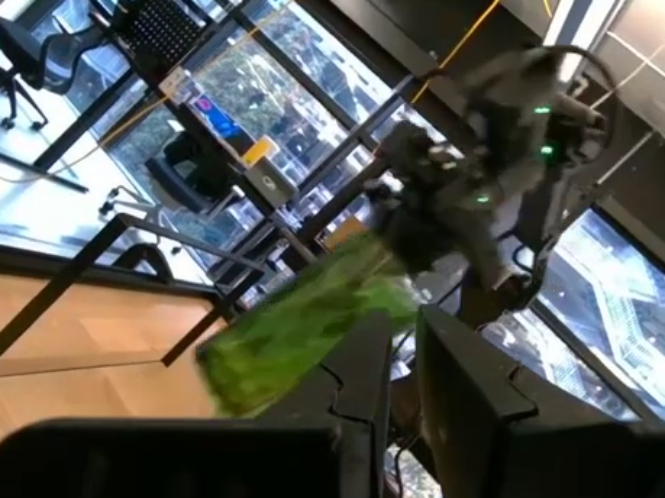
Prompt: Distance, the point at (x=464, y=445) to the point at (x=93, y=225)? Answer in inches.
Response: 135 in

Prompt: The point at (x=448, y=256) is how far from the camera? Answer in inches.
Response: 15 in

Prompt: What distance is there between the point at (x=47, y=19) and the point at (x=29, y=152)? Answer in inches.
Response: 47 in

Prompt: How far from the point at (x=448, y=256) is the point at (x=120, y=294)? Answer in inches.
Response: 16 in

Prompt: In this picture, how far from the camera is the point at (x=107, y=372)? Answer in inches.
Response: 15 in

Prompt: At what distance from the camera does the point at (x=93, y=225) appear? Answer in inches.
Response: 123 in

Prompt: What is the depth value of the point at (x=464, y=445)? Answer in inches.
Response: 3 in

